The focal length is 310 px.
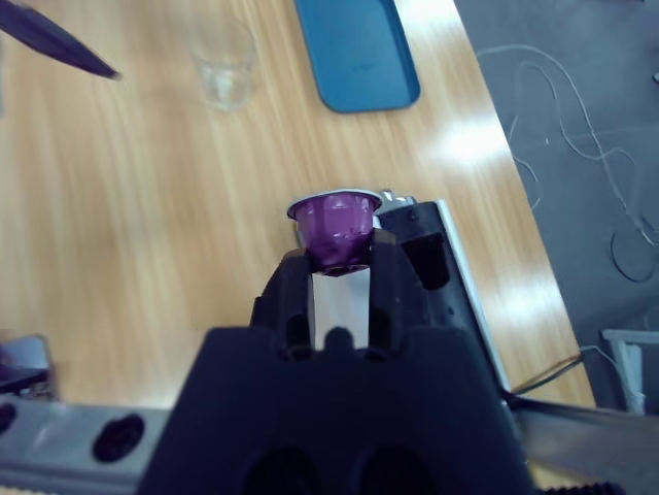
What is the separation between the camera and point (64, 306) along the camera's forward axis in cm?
32.5

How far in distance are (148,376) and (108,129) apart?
297 mm

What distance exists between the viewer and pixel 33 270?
0.32 metres

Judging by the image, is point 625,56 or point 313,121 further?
point 625,56

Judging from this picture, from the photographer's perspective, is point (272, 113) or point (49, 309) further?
point (272, 113)

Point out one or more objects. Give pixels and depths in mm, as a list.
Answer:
- purple pod (334, 225): 114 mm

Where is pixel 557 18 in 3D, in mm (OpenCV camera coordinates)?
(1374, -1519, 1844)

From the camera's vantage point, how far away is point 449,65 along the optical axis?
1.718 ft

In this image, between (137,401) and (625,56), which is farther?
(625,56)

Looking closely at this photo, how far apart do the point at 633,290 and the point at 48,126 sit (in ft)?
7.69

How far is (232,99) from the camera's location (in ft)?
1.36

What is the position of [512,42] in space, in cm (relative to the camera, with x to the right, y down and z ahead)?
(97.9, -122.5, 168.9)

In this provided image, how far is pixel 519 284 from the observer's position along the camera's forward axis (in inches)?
19.34

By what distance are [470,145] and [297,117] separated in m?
0.29

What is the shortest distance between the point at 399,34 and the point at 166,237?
479 mm

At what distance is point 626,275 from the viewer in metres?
1.62

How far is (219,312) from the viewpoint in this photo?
1.202 ft

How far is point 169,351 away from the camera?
0.35m
